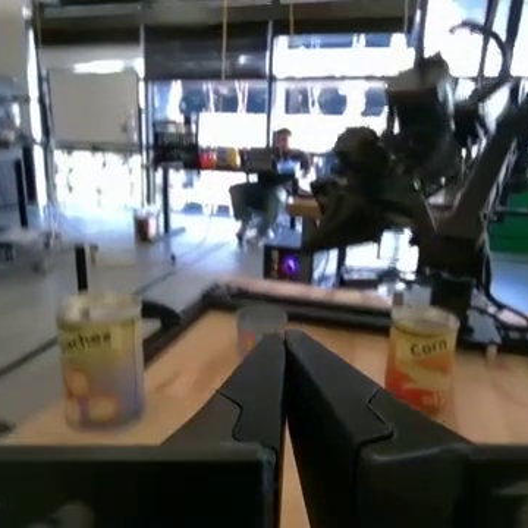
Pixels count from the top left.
If a robot asked for the item further right, in the camera's view, chose wrongly, which did it take, the orange can at (426, 327) or the white-topped can at (100, 324)?
The white-topped can

Imagine a barrier running down the left edge of the frame. Which would be nearer to it sideways, the white-topped can at (100, 324) or the orange can at (426, 327)?
The white-topped can

